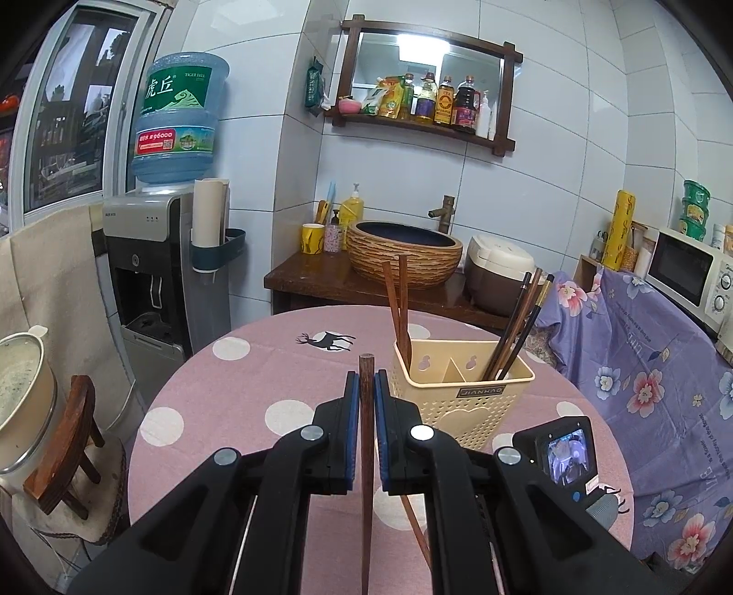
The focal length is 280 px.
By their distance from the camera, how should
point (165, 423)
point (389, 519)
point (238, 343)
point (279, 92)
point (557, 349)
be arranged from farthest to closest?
point (557, 349) → point (279, 92) → point (238, 343) → point (165, 423) → point (389, 519)

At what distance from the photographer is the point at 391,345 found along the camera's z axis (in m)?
0.55

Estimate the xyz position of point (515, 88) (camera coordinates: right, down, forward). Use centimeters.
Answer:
(63.9, -94.7, 80.2)

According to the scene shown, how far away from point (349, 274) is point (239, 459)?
833 millimetres

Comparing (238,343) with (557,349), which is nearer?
(238,343)

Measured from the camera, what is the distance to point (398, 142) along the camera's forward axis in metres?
0.99

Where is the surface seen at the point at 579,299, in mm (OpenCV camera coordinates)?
(674, -27, 706)

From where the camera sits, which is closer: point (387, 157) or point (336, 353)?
point (336, 353)

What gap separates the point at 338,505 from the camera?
247 millimetres

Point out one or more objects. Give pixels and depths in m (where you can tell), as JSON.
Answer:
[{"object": "water dispenser", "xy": [151, 256]}, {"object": "purple floral-covered cabinet", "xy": [650, 357]}, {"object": "pink polka-dot cloth", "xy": [257, 393], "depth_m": 0.382}, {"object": "sink counter", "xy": [347, 279], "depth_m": 0.846}, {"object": "cream utensil holder", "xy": [463, 398], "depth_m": 0.239}, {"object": "wooden chair", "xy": [68, 449]}]

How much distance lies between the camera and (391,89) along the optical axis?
32.67 inches

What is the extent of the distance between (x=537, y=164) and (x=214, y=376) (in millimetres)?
1347

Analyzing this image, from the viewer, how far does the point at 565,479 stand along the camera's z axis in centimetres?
14.6

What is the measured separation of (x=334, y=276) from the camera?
858 millimetres

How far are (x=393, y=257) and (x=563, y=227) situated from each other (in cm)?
91.7

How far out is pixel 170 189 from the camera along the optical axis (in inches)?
21.89

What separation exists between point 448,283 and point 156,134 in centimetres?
101.4

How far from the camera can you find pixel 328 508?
0.24 m
